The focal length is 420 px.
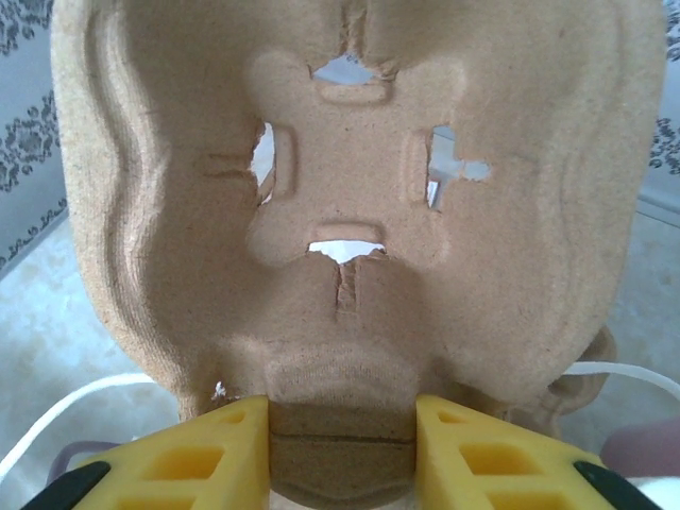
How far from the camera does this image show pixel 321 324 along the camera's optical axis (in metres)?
0.09

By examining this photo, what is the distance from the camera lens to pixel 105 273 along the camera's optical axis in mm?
77

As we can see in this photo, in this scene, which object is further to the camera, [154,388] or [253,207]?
[154,388]

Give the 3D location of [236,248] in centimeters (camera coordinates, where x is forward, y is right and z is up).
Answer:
(9.3, -2.3, 0.3)

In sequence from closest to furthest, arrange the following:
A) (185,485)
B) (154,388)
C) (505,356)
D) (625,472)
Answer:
(185,485) → (505,356) → (625,472) → (154,388)

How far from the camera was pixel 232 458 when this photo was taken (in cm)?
6.5

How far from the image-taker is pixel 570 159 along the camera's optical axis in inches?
2.85

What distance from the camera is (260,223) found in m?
0.10

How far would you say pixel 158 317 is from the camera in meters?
0.08

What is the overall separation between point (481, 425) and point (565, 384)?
1.252 feet

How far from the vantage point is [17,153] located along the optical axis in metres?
0.56

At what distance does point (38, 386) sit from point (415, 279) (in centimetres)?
54.9

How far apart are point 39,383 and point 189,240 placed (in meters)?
0.53

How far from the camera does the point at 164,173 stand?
0.07 meters

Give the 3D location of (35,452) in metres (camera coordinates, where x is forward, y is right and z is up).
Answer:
(0.445, -0.328, -0.207)

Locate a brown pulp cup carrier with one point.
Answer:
(340, 159)

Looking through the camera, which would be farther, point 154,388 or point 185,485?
point 154,388

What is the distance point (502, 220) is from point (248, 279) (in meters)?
0.06
